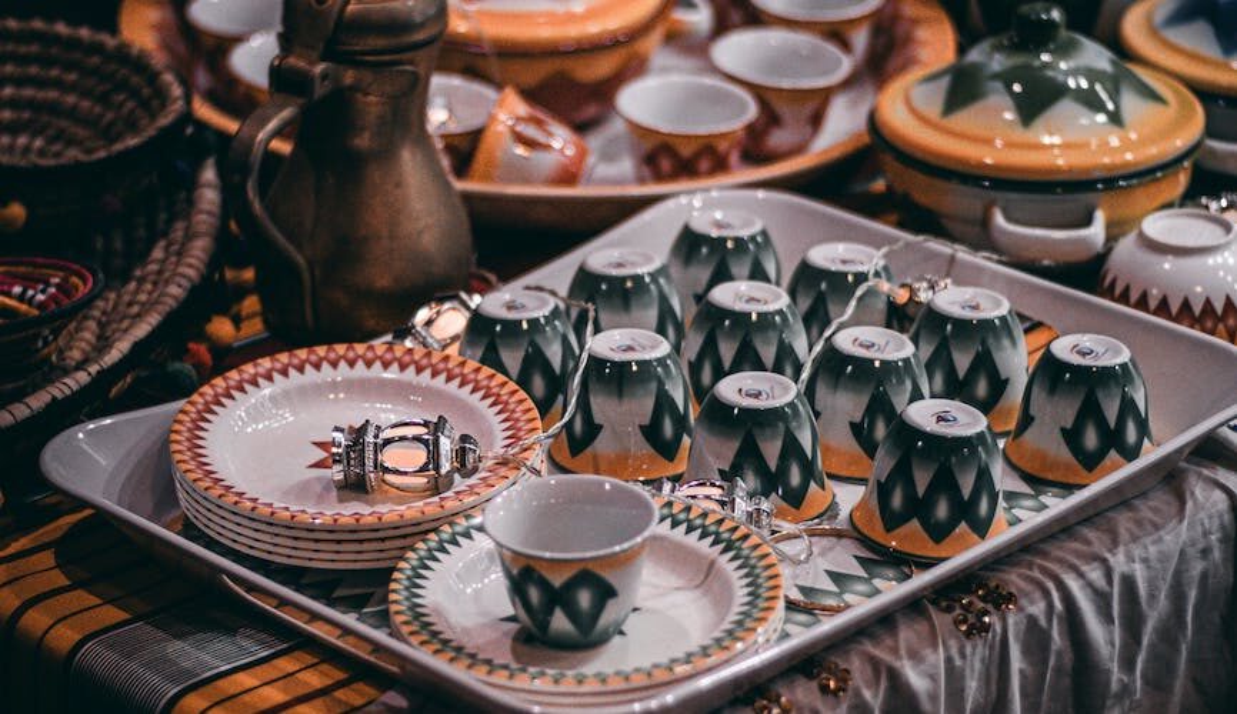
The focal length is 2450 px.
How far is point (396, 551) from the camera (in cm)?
82.3
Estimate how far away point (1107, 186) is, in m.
1.05
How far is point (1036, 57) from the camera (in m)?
1.08
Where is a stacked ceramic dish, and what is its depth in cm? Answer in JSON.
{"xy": [289, 450], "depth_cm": 88.7}
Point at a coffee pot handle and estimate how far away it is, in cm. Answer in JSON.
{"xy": [250, 190], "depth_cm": 94.8}
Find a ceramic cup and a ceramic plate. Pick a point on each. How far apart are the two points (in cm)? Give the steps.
Ceramic cup: pixel (572, 554), depth ≈ 76.1 cm
Ceramic plate: pixel (649, 647), depth ≈ 78.7 cm
Gap across the image ≈ 4.0 cm
Depth gap = 78.7 − 76.1 = 2.6 cm
Straight-line distance = √(gap across the image² + depth gap²) = √(4.0² + 2.6²) = 4.8 cm
